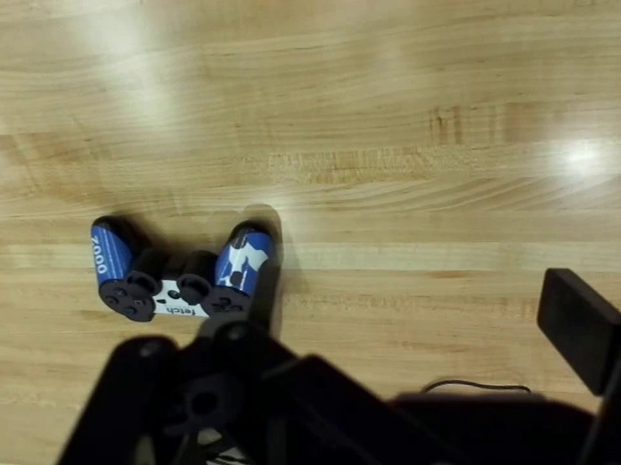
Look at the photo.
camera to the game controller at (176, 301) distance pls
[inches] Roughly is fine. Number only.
15
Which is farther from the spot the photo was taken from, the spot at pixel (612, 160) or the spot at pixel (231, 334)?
spot at pixel (612, 160)
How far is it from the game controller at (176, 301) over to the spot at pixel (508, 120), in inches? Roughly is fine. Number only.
11
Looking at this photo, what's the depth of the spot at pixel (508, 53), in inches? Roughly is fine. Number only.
11
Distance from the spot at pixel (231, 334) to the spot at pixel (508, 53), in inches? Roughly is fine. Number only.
10
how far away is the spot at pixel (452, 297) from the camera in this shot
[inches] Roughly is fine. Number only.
15
